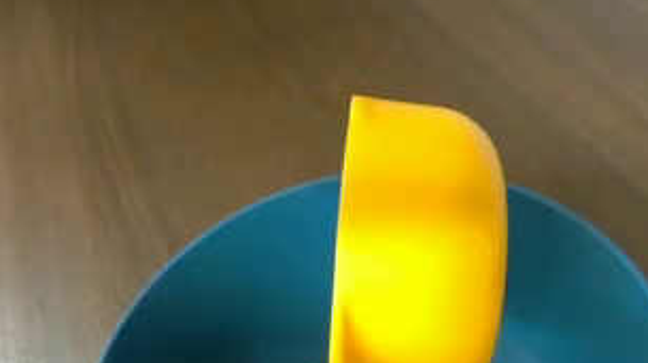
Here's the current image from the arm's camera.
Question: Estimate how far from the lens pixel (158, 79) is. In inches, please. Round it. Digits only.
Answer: 21

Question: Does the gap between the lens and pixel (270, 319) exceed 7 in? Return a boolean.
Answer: true

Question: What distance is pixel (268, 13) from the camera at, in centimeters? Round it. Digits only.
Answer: 58

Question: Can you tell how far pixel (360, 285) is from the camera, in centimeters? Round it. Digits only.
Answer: 11

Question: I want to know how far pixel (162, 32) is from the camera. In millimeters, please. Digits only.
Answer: 590

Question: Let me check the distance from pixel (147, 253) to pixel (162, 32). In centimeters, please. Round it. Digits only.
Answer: 26

